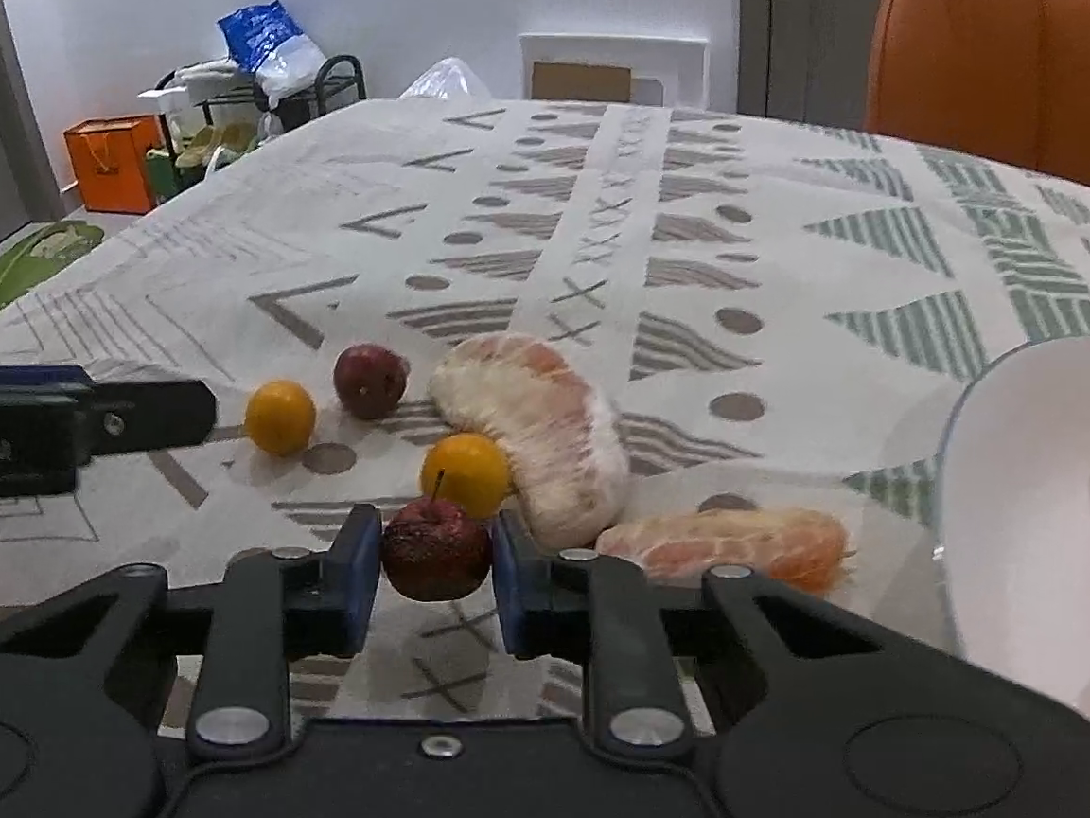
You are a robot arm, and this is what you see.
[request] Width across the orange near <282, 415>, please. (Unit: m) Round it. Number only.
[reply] 0.02
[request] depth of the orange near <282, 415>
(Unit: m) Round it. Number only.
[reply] 0.22
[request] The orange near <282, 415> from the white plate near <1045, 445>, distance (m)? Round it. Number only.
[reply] 0.24
